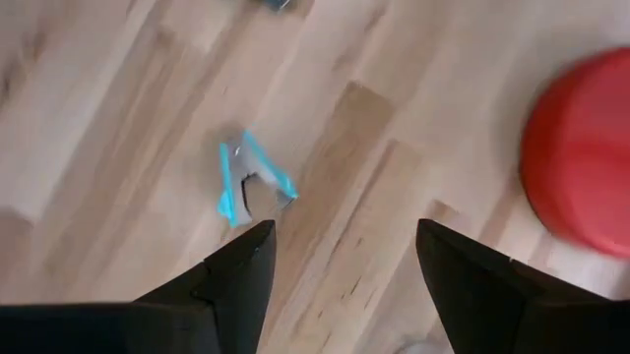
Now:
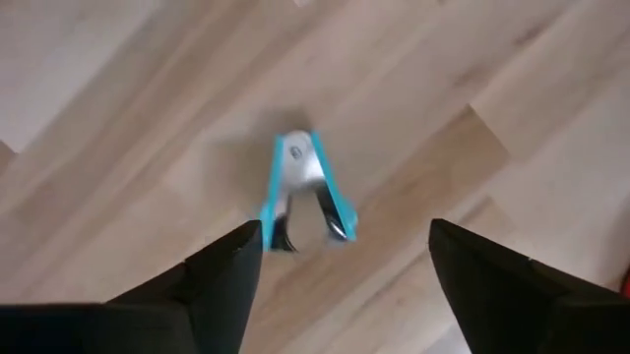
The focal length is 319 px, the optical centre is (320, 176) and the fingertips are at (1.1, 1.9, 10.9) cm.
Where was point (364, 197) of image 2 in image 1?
[299, 169]
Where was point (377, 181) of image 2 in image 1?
[304, 154]
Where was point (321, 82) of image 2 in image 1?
[240, 96]
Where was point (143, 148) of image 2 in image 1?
[127, 185]
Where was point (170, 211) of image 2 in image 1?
[159, 228]
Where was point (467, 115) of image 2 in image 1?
[351, 88]
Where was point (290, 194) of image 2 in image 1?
[239, 179]
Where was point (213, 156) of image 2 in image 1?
[179, 177]
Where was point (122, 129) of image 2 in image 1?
[109, 175]
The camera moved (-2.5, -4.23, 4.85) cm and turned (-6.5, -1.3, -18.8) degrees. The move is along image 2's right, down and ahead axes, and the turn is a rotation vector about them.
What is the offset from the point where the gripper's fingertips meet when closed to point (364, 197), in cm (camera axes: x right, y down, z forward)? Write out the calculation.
Match in image 1: (299, 169)
Lens distortion: small
Without the rotation = (299, 169) rotated by (6.5, 1.3, 18.8) degrees = (315, 128)
Parallax in y = 128 - 197 = -69 px
Pixels from centre = 128 - 176 = -48 px
Depth = (focal length × move down - pixels from centre × move ahead) / parallax = (319 × (-4.23) - (-48) × 4.85) / (-69) = (-1349.37 - (-232.8)) / (-69) = -1116.57 / (-69) = 16.2 cm
Right of the camera = (x - centre x) × depth / focal length = (364 - 320) × 16.2 / 319 = 2.2 cm
Down from the camera = (y - centre y) × depth / focal length = (197 - 176) × 16.2 / 319 = 1.1 cm
Offset = (right, down, depth) - fingertips = (2.2, 1.1, 16.2) - (1.1, 1.9, 10.9) = (1.1, -0.8, 5.3) cm
Between the fingers? no
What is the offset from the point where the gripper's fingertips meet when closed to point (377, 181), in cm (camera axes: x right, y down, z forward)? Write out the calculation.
Match in image 1: (304, 154)
Lens distortion: small
Without the rotation = (304, 154) rotated by (6.5, 1.3, 18.8) degrees = (325, 115)
Parallax in y = 115 - 181 = -66 px
Pixels from centre = 115 - 176 = -61 px
Depth = (focal length × move down - pixels from centre × move ahead) / parallax = (319 × (-4.23) - (-61) × 4.85) / (-66) = (-1349.37 - (-295.85)) / (-66) = -1053.52 / (-66) = 16.0 cm
Right of the camera = (x - centre x) × depth / focal length = (377 - 320) × 16.0 / 319 = 2.9 cm
Down from the camera = (y - centre y) × depth / focal length = (181 - 176) × 16.0 / 319 = 0.3 cm
Offset = (right, down, depth) - fingertips = (2.9, 0.3, 16.0) - (1.1, 1.9, 10.9) = (1.8, -1.6, 5.1) cm
Between the fingers? no
